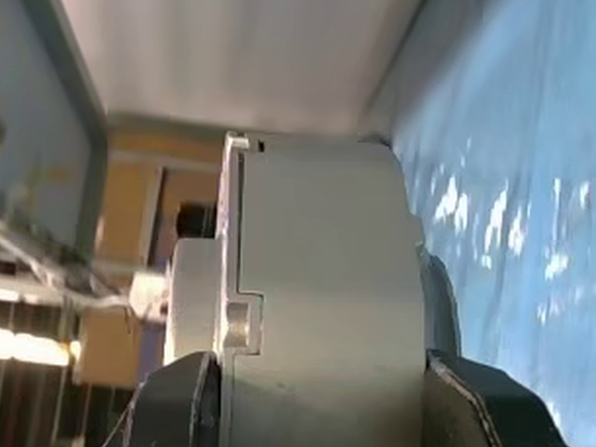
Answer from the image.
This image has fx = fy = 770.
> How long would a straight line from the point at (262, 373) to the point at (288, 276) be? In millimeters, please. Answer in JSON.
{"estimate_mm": 13}
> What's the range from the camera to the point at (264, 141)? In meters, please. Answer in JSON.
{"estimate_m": 0.112}
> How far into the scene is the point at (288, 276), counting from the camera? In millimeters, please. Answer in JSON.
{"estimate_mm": 95}
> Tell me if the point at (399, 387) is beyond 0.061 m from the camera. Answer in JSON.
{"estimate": true}
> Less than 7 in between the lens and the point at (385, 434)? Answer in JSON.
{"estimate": true}
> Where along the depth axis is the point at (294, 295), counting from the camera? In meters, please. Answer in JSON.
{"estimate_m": 0.094}
